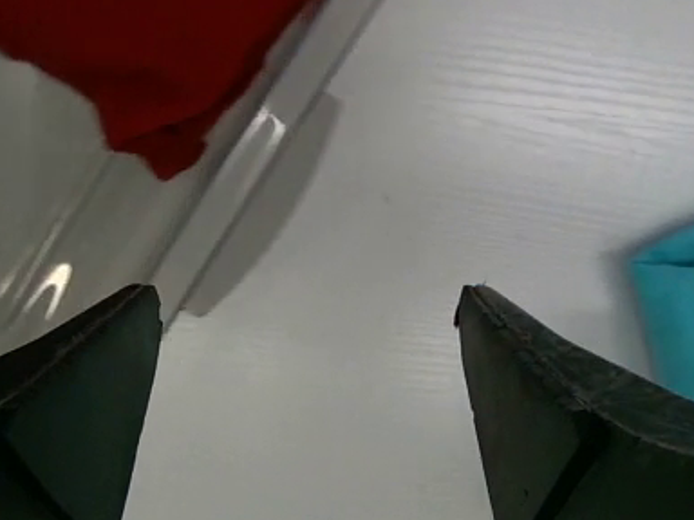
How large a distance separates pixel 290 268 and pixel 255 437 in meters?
0.089

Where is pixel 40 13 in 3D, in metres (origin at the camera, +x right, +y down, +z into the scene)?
(-0.109, -0.088, 0.244)

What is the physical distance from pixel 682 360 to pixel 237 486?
223 mm

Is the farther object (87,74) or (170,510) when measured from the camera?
(170,510)

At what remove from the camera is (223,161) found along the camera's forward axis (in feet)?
1.058

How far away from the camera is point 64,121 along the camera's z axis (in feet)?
1.023

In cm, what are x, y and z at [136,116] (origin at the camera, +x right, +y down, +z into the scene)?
(-8.3, -5.7, 27.5)

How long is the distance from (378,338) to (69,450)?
24.9cm

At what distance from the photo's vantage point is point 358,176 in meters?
0.329

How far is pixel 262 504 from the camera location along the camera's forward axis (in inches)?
14.42

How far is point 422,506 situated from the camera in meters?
0.375

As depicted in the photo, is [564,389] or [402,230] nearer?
[564,389]

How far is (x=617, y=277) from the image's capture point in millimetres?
354

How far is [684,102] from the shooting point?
0.334 metres

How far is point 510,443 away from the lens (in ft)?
0.404

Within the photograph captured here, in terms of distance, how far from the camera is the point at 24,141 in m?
0.312

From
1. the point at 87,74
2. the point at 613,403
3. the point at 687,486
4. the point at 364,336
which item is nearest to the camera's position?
the point at 687,486

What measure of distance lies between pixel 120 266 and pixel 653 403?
11.18 inches

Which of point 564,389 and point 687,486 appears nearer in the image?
point 687,486

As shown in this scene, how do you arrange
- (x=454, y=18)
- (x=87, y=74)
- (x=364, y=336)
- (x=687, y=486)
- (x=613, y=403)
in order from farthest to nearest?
(x=364, y=336)
(x=454, y=18)
(x=87, y=74)
(x=613, y=403)
(x=687, y=486)

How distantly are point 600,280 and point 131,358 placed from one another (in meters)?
0.272

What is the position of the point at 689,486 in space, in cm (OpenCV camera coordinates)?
(2.9, 1.9, 6.2)

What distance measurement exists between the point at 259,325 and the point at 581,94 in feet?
0.616
